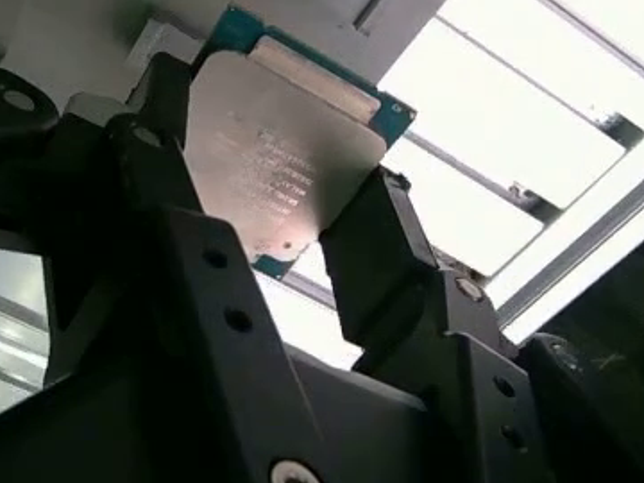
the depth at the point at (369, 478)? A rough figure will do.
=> 79 millimeters
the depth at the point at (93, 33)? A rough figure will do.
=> 215 millimeters
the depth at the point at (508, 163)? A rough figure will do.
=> 268 millimeters
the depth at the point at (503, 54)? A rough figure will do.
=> 242 millimeters
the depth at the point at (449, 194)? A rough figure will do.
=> 274 millimeters
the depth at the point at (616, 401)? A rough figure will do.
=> 112 millimeters
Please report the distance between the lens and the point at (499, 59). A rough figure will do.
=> 243 millimeters
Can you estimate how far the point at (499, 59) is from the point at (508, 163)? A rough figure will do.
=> 42 millimeters
